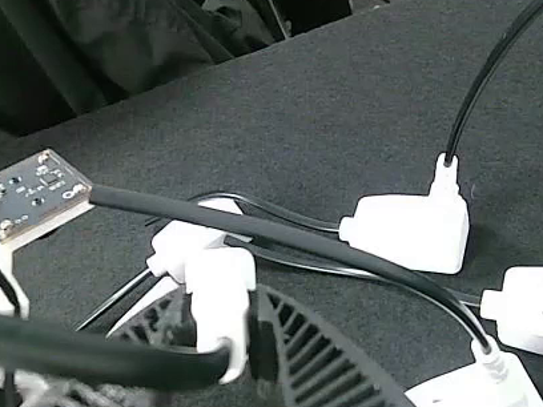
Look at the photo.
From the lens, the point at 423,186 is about 29 centimetres away.
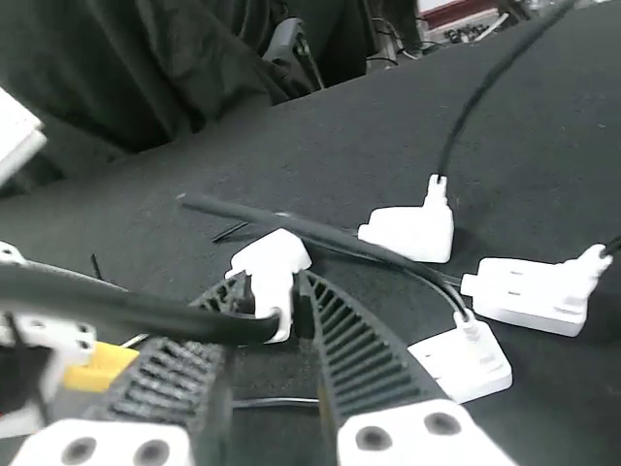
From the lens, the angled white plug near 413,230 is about 25 centimetres away.
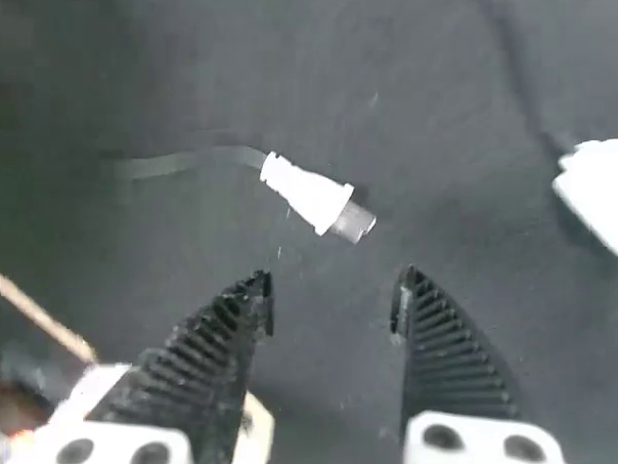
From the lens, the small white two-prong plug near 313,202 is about 21 centimetres away.
